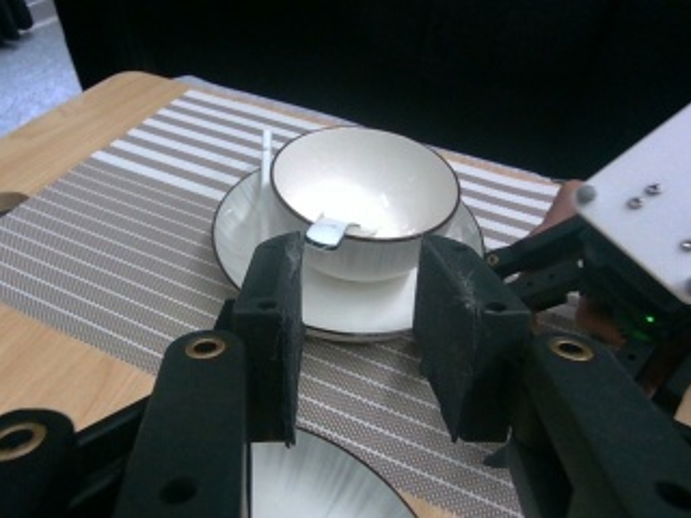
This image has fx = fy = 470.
Give me the depth of the saucer at [238, 232]. (Unit: mm)
approx. 320 mm
How much distance separates the camera from the bowl at [363, 195]? (Unit: mm)
approx. 327 mm
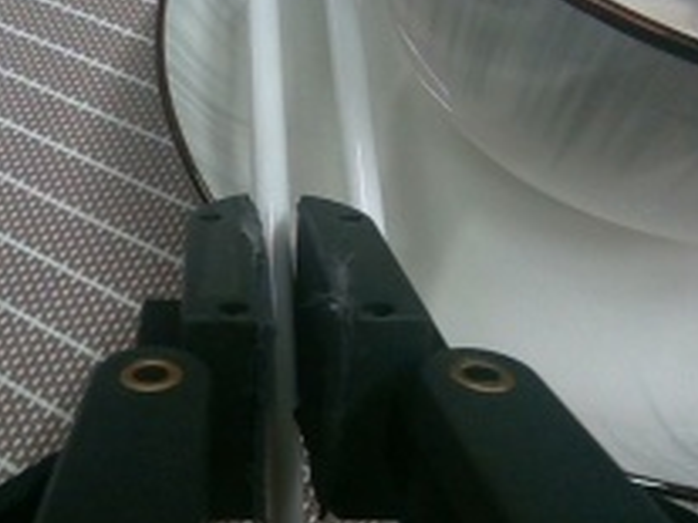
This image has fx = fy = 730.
Give me the depth of the bowl at [541, 35]. (Unit: mm)
approx. 95 mm
How much distance separates the camera from point [160, 153]? (Unit: mm)
approx. 160 mm
